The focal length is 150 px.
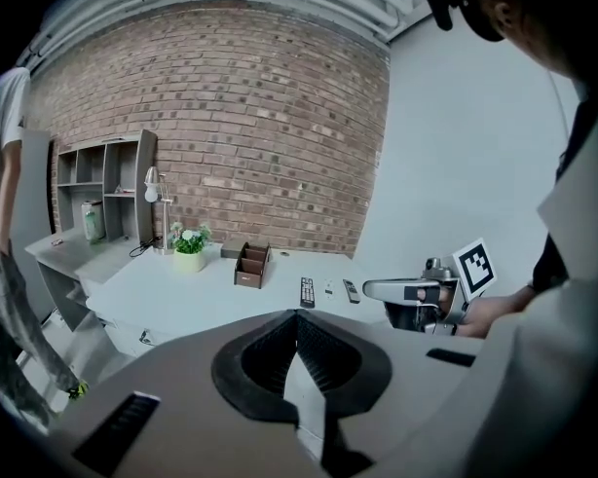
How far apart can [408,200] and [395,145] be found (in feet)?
1.313

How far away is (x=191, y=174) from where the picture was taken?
64.0cm

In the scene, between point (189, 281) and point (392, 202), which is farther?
point (392, 202)

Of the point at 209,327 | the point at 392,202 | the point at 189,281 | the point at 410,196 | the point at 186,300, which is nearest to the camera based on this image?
the point at 209,327

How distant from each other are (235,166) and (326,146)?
21.30 inches

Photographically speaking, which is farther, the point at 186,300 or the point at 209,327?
the point at 186,300

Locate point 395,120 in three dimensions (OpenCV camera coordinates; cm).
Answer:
(67.3, -81.7, 74.8)

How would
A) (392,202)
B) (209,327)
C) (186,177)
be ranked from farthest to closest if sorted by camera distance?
(392,202) → (186,177) → (209,327)

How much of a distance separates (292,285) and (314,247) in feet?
1.474

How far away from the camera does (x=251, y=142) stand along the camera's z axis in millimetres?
679

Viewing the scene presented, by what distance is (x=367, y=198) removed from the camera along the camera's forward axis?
38.83 inches

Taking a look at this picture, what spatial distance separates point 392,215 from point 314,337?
0.950 metres

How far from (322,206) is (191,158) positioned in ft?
2.658

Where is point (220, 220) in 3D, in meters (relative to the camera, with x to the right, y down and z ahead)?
(-0.443, -0.106, 0.767)

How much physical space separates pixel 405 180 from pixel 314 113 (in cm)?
66.1

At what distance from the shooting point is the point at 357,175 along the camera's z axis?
91.0 cm

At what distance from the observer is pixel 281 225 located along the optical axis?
881 mm

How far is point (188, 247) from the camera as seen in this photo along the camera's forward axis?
1.559 ft

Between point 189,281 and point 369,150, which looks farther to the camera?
point 369,150

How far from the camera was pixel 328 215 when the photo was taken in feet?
3.103

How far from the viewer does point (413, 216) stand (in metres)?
0.683

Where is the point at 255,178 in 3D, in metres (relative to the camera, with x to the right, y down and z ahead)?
(-0.235, -0.331, 0.750)

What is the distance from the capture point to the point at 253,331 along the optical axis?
2.76 inches
